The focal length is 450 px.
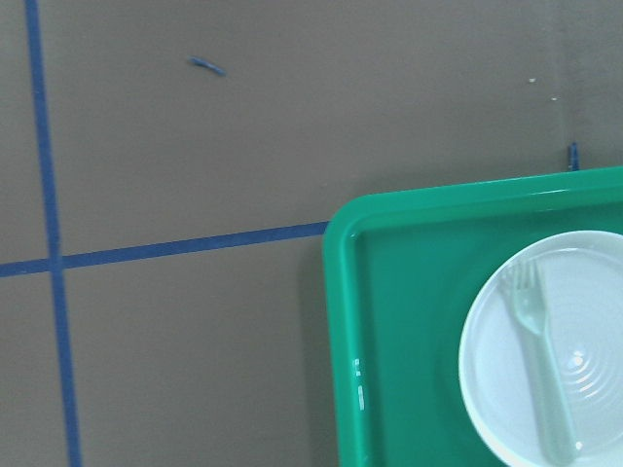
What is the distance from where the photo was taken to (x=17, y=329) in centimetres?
30.5

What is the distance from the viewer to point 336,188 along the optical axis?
0.321m

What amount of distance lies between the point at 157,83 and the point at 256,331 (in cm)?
18.4

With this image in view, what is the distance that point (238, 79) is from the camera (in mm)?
312

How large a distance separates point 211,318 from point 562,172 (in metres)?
0.257

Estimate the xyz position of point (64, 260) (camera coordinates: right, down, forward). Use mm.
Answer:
(-169, 16, 309)

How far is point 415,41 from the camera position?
326 mm

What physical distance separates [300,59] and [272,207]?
0.105m

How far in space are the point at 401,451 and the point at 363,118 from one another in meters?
0.237

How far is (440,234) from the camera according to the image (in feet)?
1.040

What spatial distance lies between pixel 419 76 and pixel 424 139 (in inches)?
1.81

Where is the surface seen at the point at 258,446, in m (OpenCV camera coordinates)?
(-0.038, 0.148, 0.319)

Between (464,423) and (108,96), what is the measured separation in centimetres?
33.6

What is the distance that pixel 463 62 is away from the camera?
0.328 m

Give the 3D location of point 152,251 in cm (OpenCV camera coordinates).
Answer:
(-11.0, 1.1, 31.1)

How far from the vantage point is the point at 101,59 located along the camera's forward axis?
303 millimetres

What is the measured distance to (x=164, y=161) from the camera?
308mm

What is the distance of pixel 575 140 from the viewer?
0.333 metres
